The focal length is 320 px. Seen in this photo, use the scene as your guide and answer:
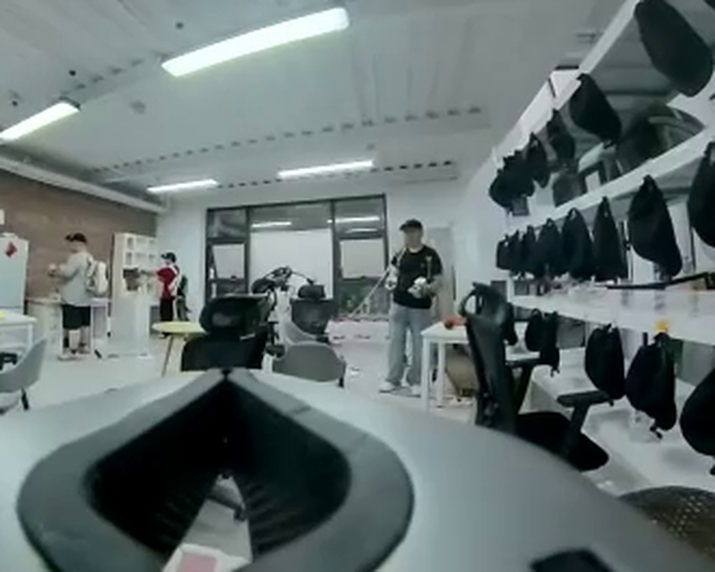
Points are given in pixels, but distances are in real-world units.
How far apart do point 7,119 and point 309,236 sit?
14.286ft

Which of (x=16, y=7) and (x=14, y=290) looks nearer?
(x=16, y=7)

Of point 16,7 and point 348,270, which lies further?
point 348,270

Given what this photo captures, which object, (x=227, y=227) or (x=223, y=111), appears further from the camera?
(x=227, y=227)

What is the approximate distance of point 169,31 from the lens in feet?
4.97

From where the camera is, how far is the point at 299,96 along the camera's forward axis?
107.40 inches

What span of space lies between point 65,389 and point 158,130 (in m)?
3.04

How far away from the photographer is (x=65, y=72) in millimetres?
1537

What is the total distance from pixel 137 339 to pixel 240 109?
12.880 feet

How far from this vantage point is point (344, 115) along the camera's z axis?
3.25 metres

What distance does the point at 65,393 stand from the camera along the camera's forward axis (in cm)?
221.0

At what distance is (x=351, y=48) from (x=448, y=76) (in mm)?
1042

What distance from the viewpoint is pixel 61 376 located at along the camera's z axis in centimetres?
253.1

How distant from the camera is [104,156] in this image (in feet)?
10.95

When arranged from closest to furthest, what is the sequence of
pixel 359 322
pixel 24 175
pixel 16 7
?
1. pixel 16 7
2. pixel 24 175
3. pixel 359 322

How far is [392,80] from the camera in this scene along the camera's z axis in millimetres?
2689

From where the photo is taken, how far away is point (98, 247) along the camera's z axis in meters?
4.11

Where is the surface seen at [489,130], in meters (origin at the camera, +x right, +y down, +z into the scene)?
(1.651, -1.718, 3.710)

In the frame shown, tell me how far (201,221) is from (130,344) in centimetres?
229.3

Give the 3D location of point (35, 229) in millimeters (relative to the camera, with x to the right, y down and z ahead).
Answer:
(-4296, -574, 2940)

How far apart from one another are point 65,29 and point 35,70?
27.25 inches

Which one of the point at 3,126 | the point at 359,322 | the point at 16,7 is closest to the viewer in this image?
the point at 16,7

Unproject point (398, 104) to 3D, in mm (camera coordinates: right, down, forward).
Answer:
(524, -1817, 3155)
